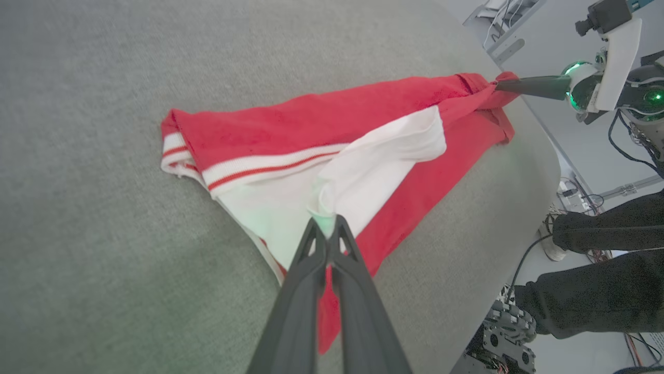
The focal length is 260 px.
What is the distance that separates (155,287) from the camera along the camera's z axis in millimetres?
138

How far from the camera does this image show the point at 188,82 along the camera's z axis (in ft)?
0.668

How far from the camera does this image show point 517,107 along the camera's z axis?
18.96 inches

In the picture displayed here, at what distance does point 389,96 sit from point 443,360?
259 mm

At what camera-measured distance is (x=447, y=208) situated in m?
0.269

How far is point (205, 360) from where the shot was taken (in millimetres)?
135

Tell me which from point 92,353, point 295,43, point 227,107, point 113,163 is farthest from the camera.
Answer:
point 295,43

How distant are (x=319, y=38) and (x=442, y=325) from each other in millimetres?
333

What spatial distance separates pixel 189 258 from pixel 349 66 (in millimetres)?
260

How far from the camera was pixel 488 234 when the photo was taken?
288mm

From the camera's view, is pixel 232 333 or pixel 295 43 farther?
pixel 295 43

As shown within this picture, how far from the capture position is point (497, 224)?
0.992 ft

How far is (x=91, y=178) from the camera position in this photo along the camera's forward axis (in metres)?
0.149

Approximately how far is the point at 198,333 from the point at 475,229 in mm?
276

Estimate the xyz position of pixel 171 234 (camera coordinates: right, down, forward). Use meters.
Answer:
(-0.097, 0.035, 0.152)

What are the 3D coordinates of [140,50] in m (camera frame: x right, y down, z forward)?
(-0.157, -0.104, 0.203)

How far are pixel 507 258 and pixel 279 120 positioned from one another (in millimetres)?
299

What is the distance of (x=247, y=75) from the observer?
0.761 feet

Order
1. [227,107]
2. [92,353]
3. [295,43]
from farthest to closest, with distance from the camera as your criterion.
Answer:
1. [295,43]
2. [227,107]
3. [92,353]

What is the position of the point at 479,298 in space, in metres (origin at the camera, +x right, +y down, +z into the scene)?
(0.149, 0.122, 0.247)

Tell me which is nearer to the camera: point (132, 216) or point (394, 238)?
point (132, 216)

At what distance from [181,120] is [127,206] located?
0.220ft

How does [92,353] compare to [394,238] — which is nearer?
[92,353]
